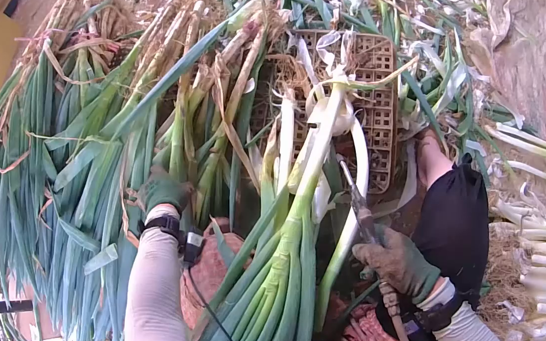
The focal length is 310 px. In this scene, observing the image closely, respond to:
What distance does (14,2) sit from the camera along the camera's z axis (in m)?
1.332

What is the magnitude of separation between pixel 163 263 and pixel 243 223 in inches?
11.55

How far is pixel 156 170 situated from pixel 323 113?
0.362 m

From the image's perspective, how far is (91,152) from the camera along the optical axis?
583 mm

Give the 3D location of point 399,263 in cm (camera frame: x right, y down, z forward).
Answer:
(16.5, 12.1, 36.3)

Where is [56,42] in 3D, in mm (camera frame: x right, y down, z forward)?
(-641, -380, 681)

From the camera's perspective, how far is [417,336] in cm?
36.2

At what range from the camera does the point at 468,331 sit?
305 mm

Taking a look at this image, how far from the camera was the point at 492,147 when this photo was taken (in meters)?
0.782

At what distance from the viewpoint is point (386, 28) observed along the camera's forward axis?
89.4cm

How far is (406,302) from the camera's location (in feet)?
1.232

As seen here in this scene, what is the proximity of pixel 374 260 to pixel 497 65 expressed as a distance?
0.961m

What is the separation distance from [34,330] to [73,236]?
0.842 metres

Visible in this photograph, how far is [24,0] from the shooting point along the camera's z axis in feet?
4.500

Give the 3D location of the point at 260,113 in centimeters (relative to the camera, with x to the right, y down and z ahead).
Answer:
(-2.7, -12.9, 68.8)

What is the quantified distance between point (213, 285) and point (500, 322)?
2.299ft

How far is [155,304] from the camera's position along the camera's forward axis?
0.336 meters
